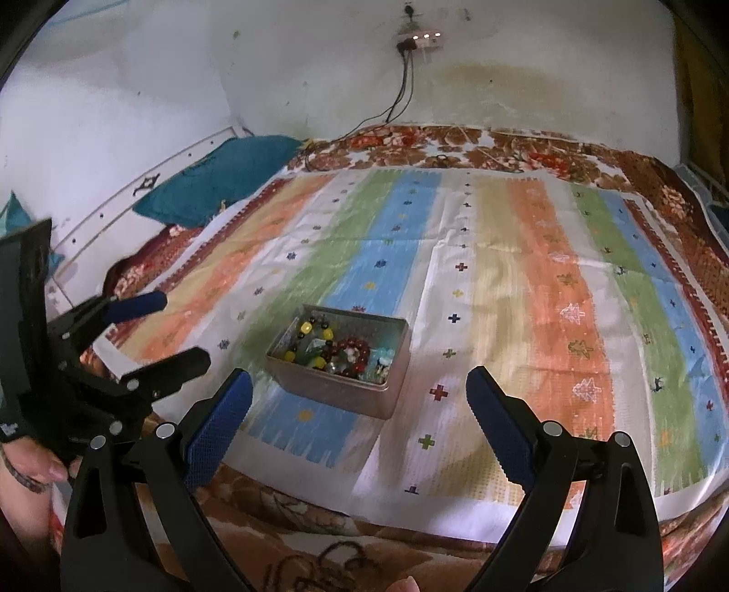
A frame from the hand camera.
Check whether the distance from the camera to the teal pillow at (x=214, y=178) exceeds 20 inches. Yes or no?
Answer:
yes
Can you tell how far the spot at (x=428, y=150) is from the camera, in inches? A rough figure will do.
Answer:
35 inches
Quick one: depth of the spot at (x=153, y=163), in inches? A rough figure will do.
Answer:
32 inches
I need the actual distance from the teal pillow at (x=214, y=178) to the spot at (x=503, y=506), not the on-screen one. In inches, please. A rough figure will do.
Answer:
43 inches
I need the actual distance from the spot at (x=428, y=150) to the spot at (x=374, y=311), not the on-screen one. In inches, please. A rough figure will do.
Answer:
29 inches
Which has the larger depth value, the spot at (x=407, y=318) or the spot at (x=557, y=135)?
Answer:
the spot at (x=557, y=135)
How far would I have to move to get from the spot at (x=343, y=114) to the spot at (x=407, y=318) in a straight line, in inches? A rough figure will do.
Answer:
40 inches
